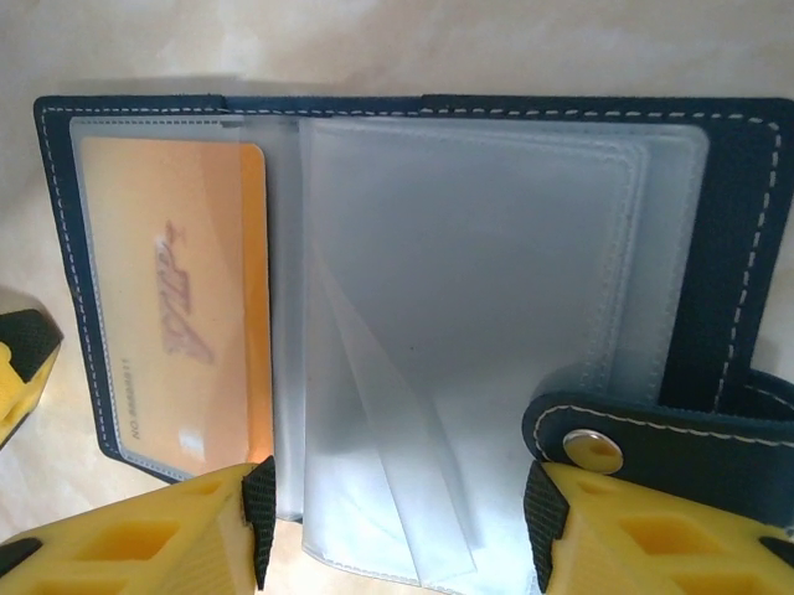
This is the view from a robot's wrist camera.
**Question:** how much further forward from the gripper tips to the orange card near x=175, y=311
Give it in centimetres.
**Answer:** 3.6 centimetres.

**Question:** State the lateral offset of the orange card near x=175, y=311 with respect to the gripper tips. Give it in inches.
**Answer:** 2.1 inches left.

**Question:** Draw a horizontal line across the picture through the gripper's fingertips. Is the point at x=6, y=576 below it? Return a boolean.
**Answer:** True.

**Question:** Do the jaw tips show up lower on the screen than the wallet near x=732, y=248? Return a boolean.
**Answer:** True.

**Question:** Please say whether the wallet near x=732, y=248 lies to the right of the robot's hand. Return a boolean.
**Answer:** True

